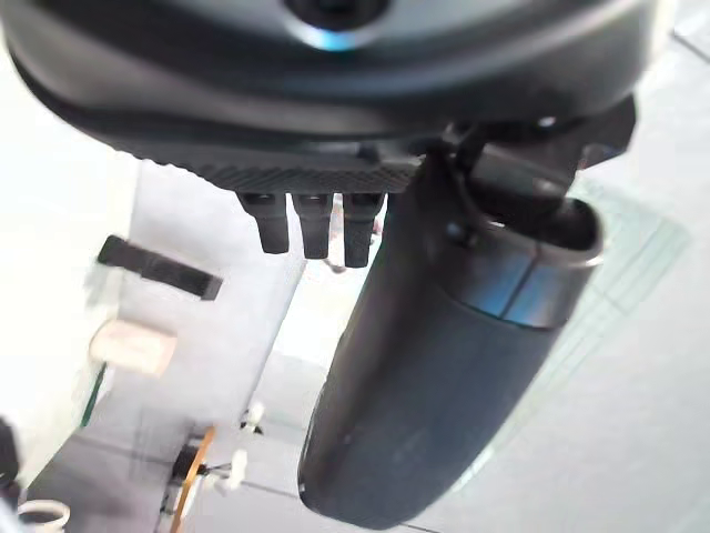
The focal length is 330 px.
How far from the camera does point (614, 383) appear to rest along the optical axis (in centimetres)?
81.5

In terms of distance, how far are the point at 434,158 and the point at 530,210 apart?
19 millimetres

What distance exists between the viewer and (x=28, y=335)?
46.6 centimetres

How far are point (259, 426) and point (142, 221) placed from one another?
0.499m

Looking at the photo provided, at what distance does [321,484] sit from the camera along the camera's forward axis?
9.1 cm

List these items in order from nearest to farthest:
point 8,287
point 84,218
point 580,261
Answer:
1. point 580,261
2. point 8,287
3. point 84,218

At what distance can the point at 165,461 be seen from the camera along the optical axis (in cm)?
79.8

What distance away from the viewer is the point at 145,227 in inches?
21.56

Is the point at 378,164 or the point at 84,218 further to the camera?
the point at 84,218

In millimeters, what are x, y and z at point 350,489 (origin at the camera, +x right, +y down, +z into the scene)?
(-2, 54, 85)

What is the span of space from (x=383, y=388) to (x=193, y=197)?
55.5cm

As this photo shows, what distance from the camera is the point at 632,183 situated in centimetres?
62.3

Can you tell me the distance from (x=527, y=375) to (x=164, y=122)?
80 mm

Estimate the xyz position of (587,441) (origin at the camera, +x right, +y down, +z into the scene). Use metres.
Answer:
(0.620, 0.437, 0.892)

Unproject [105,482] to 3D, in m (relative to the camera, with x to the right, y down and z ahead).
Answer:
(-0.626, 0.511, 0.829)

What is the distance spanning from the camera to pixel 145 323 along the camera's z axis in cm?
63.3

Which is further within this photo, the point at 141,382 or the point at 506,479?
the point at 506,479

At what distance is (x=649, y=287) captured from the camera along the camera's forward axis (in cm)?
71.2

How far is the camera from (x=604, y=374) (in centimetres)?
80.3

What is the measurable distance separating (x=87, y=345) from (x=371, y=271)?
762mm

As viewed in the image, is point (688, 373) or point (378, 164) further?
point (688, 373)

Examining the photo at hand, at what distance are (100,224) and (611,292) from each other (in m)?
0.977

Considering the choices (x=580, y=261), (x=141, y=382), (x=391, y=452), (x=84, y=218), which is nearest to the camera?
(x=580, y=261)
